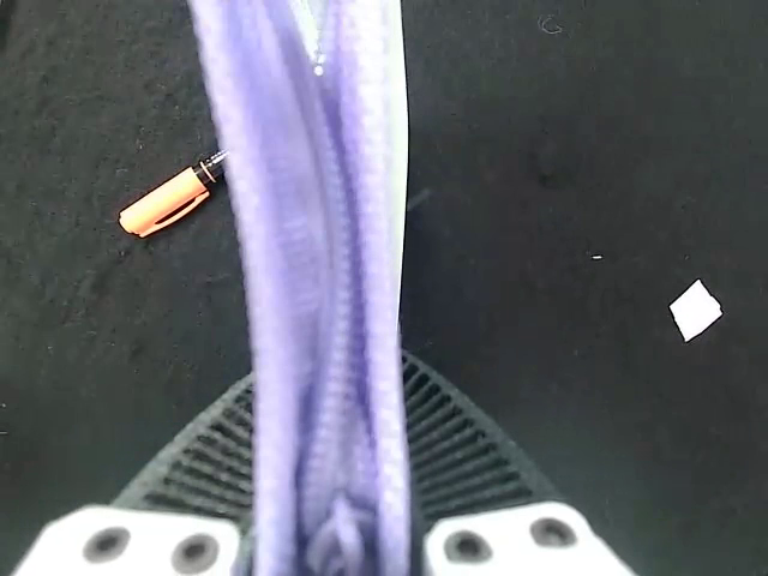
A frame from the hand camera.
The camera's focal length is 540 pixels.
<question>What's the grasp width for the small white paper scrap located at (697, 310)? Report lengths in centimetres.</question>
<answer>approximately 2.3 centimetres</answer>
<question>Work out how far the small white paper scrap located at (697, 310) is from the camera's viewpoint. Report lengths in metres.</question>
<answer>approximately 0.262 metres</answer>
